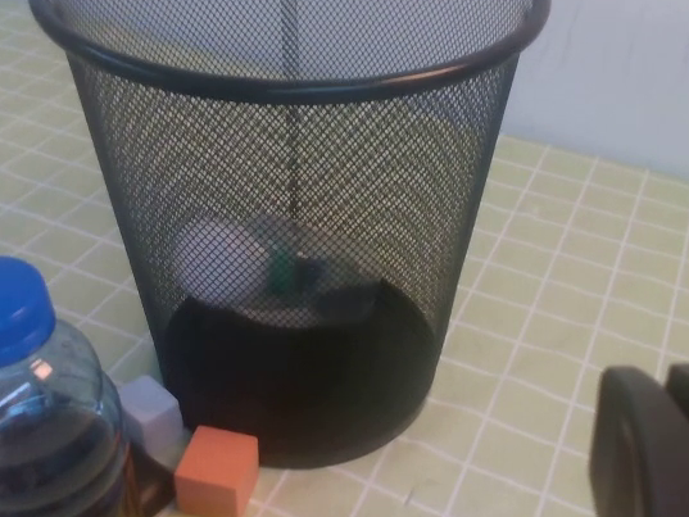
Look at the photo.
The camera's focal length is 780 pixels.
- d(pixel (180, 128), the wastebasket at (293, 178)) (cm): 5.3
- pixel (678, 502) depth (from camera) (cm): 7.3
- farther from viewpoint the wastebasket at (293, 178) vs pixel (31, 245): pixel (31, 245)
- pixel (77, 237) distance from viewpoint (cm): 70.8
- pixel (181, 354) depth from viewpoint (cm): 46.6
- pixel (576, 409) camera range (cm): 58.7
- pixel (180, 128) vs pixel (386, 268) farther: pixel (386, 268)
